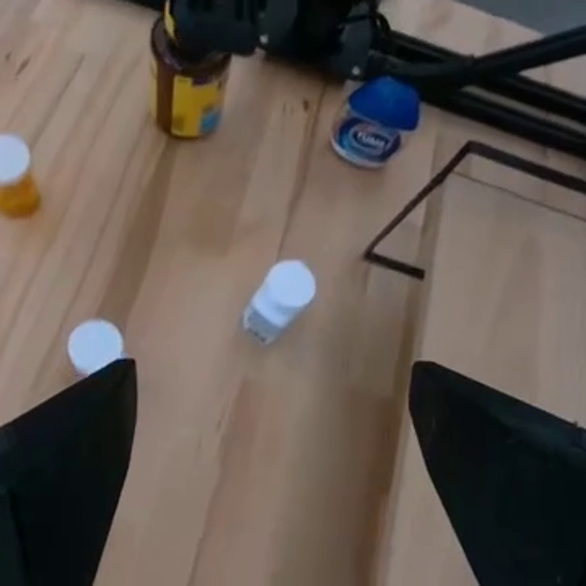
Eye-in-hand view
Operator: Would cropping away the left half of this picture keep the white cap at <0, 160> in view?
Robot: no
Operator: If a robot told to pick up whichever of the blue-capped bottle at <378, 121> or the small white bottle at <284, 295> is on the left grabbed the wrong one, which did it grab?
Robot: the blue-capped bottle
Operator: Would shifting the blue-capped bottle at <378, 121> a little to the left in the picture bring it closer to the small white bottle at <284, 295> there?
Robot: yes
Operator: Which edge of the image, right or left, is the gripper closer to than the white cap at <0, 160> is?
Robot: right
